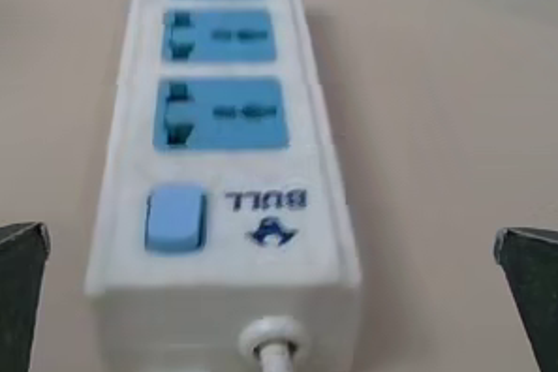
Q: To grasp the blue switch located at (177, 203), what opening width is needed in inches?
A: 0.5
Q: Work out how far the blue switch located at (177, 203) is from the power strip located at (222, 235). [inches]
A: 0.5
